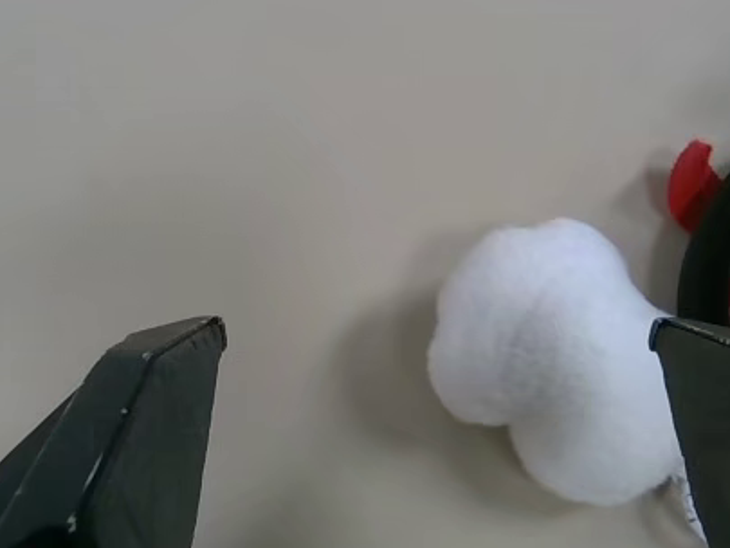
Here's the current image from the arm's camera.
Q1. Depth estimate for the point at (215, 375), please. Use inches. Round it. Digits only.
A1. 4

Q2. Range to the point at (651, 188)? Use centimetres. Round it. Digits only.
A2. 21

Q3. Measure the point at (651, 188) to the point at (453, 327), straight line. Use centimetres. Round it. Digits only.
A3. 9

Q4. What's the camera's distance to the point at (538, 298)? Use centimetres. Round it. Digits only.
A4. 15

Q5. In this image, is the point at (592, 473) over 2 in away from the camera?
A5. Yes

